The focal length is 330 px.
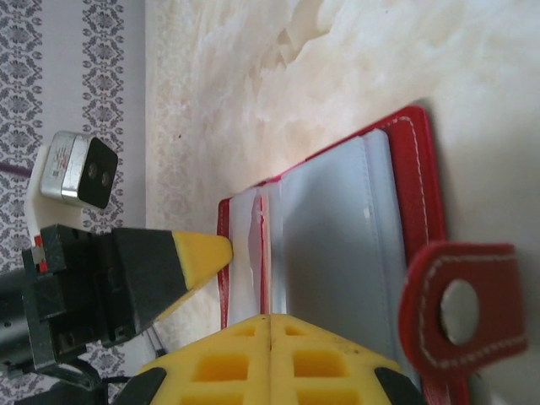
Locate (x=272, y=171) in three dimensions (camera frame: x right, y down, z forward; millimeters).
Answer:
(1, -19, 180)

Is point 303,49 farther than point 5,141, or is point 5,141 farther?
point 5,141

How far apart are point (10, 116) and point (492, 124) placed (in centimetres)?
70.6

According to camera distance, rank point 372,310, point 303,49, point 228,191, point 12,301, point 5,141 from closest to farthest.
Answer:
point 372,310 < point 303,49 < point 12,301 < point 228,191 < point 5,141

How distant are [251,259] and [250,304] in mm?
25

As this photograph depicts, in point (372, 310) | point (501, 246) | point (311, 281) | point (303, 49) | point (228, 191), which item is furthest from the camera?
point (228, 191)

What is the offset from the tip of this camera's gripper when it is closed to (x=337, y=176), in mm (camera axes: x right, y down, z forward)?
(24, -46, 27)

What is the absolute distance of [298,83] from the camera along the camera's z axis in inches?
6.18

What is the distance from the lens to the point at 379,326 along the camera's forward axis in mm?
100

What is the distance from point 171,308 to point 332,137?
13.1 cm

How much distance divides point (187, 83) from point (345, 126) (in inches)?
10.08

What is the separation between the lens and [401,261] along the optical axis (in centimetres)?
9.4

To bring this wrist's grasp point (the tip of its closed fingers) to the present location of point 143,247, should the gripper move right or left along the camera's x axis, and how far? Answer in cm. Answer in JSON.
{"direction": "left", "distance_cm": 7.1}

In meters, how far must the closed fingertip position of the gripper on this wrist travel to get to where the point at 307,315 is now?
0.044

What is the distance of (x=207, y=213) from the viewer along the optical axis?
280 mm

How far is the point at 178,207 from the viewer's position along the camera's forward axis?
0.381 meters

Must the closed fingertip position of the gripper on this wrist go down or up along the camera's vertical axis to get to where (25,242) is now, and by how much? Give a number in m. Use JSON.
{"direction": "down", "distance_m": 0.028}

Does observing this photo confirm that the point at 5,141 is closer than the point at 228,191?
No

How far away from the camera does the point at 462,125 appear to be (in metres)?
0.087

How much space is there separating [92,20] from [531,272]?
2.515 ft

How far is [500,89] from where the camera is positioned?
0.078 m

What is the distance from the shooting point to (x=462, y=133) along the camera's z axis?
3.42 inches

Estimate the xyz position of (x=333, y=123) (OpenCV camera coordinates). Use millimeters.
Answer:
(26, -33, 134)

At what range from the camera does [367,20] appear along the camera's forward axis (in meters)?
0.117

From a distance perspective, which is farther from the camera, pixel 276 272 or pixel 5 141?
pixel 5 141

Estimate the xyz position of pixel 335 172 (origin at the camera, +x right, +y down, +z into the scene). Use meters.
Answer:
(0.024, -0.012, 0.121)
